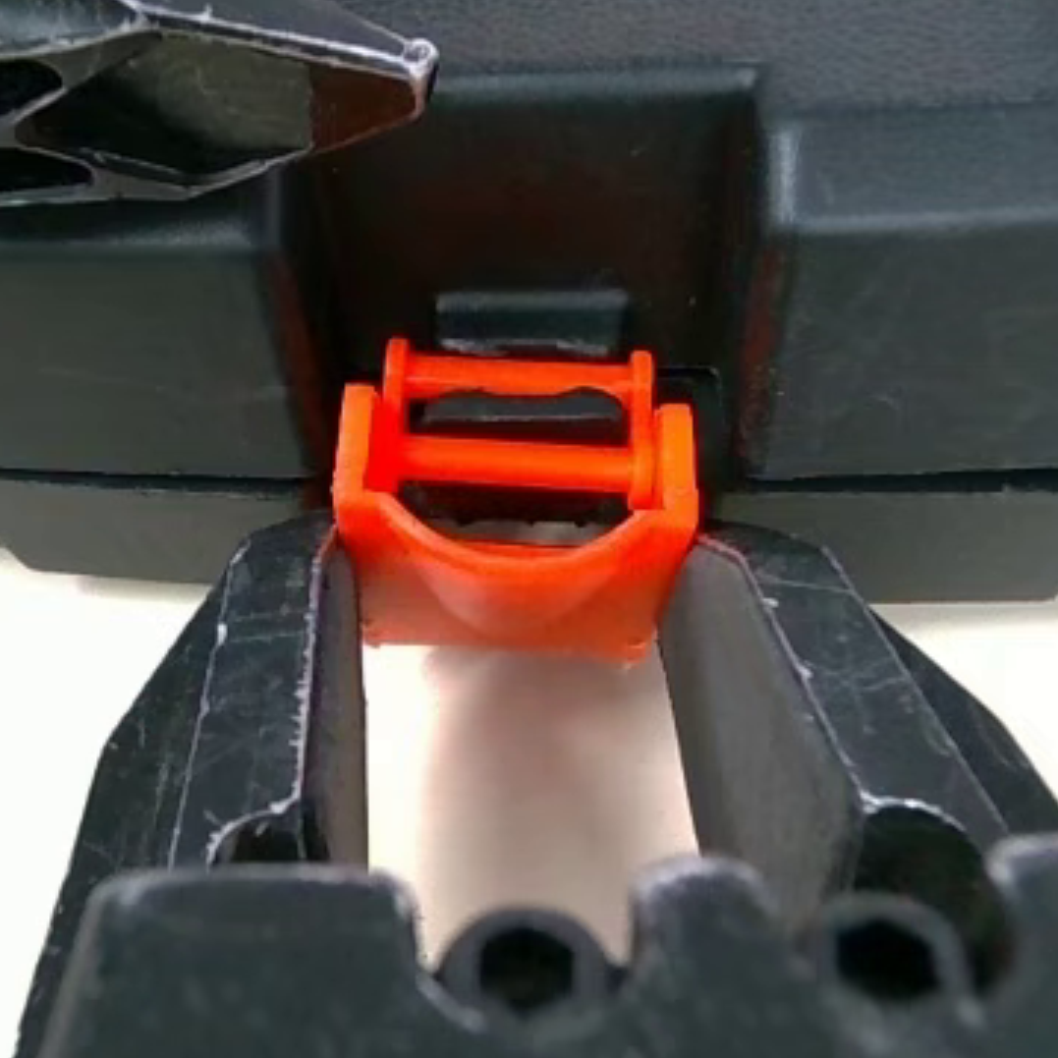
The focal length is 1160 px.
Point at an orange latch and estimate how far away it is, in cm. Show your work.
Position in the image: (587, 599)
Opposite edges: (333, 491), (695, 508)
Apparent size = √((695 - 333)² + (508 - 491)²) = 362 px
Real size ≈ 2.9 cm
Distance from the camera = focal length × real size / apparent size = 1160 × 2.9 / 362 = 9.3 cm
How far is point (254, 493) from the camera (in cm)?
10.9
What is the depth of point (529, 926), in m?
0.058
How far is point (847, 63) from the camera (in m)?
0.082
